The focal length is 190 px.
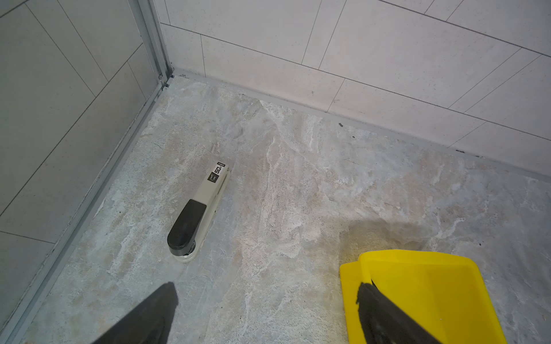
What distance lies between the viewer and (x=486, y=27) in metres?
0.30

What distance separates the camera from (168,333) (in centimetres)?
8.3

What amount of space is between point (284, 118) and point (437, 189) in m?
0.36

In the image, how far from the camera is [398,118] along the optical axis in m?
0.46

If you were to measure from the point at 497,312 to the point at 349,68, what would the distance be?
470 millimetres

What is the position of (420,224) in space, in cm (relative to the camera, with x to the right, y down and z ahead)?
(28.9, 8.1, 36.7)

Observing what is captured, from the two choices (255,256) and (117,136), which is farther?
(117,136)

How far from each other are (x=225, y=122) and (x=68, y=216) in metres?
0.29

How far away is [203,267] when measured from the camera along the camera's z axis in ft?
0.90

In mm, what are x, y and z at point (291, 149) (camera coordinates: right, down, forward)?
(45, -55, 388)

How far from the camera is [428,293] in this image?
1.017 feet

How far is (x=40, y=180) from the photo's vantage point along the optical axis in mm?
250

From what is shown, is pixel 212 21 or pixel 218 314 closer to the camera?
pixel 218 314

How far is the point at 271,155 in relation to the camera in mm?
374

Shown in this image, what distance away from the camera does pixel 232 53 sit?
1.309ft

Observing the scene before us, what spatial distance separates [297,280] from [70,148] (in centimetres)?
37.9

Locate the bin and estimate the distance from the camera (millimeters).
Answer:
(432, 283), 315 millimeters
